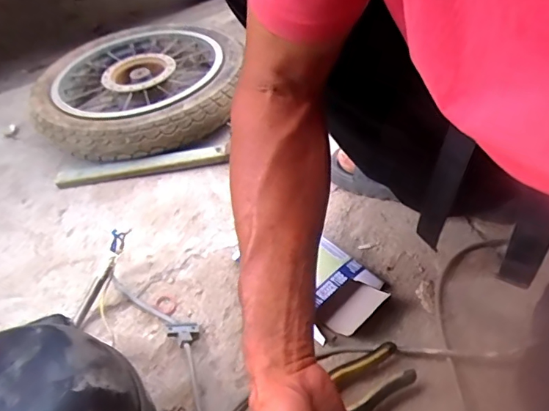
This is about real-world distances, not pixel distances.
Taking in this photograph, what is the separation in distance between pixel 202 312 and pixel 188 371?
7.6 centimetres

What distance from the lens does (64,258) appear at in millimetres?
678

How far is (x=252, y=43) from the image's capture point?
1.216 ft

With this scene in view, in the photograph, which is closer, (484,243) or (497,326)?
(497,326)

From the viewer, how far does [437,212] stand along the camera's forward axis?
0.463 meters

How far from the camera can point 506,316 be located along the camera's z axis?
20.92 inches

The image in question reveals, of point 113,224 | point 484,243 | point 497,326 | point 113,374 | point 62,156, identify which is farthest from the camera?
point 62,156

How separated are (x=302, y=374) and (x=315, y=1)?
0.891 ft

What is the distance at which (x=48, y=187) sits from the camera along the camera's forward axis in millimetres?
810

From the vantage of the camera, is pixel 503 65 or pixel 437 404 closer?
pixel 503 65

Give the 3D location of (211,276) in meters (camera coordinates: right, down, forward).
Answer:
(-0.082, 0.094, 0.619)

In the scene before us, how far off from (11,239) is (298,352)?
0.558 meters

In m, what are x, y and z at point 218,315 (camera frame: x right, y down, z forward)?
(-0.070, 0.138, 0.583)

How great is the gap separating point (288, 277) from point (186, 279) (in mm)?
274

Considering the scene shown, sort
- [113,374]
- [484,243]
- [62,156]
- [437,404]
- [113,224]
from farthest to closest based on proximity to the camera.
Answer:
[62,156]
[113,224]
[484,243]
[437,404]
[113,374]

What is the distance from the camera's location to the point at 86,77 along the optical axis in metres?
0.960

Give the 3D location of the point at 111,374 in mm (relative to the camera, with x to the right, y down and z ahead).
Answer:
(-127, 133, 369)

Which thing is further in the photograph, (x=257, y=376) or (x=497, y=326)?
(x=497, y=326)

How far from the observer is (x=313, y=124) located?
39.9 centimetres

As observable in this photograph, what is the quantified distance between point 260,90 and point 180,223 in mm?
364

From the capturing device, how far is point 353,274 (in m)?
0.571

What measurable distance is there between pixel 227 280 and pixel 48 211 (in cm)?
34.5

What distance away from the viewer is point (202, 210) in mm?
703
